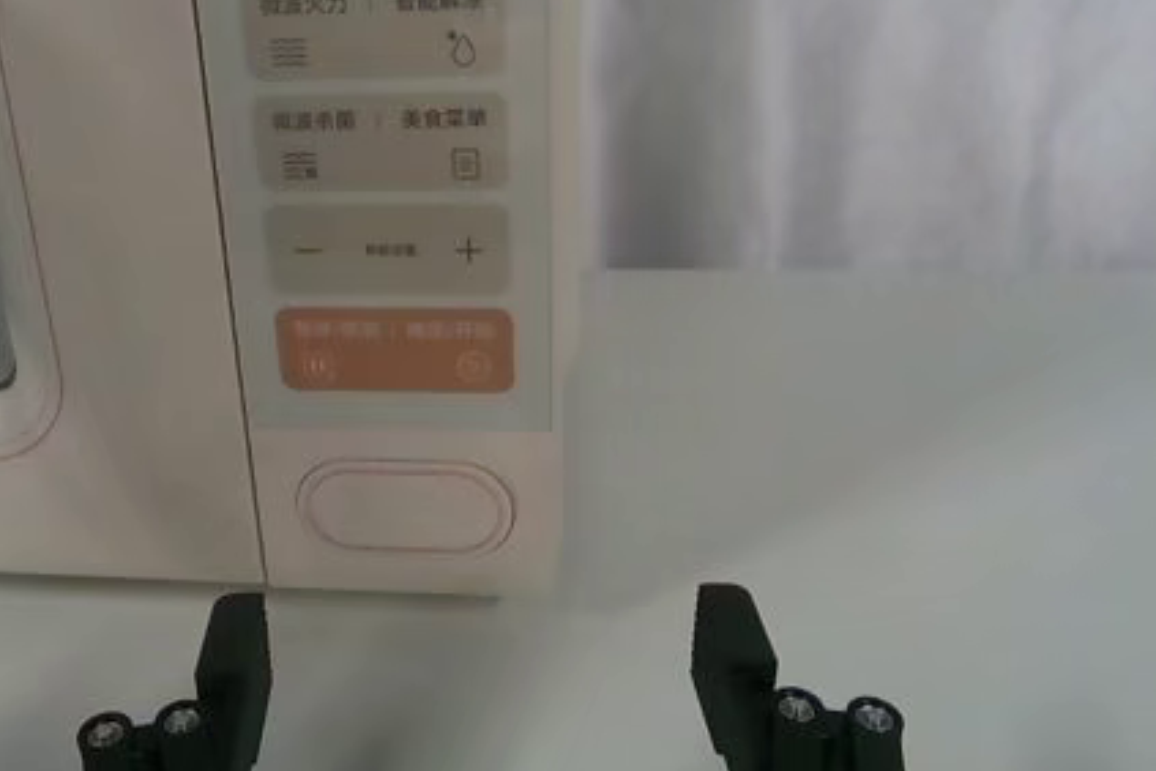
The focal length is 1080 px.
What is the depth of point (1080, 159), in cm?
57.7
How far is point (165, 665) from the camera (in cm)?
29.2
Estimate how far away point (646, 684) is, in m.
0.280
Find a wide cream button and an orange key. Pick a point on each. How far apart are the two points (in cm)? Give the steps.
Wide cream button: pixel (408, 509), depth ≈ 28.5 cm
Orange key: pixel (392, 354), depth ≈ 26.7 cm
Gap in the image plane ≈ 4.3 cm
Depth gap = 28.5 - 26.7 = 1.8 cm
Straight-line distance = sqrt(gap in the image plane^2 + depth gap^2) = sqrt(4.3^2 + 1.8^2) = 4.7 cm
